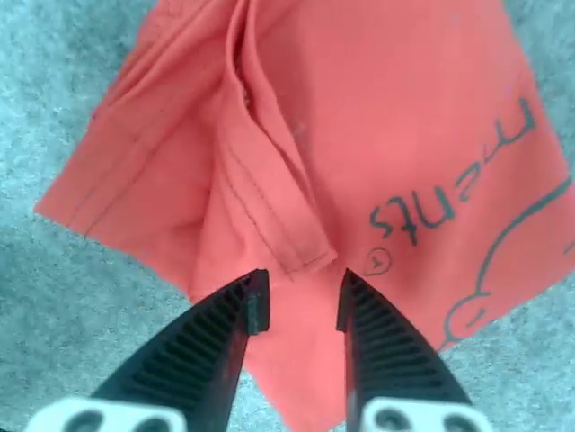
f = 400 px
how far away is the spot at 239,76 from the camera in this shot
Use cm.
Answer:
12.5
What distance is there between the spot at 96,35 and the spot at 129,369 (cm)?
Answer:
11.5
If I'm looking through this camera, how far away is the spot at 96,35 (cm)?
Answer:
14.0
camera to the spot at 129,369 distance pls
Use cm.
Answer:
8.2
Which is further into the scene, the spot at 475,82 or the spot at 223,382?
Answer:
spot at 475,82
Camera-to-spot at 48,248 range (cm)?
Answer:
17.9
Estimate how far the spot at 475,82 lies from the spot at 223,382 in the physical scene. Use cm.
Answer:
11.6
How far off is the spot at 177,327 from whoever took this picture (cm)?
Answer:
9.8
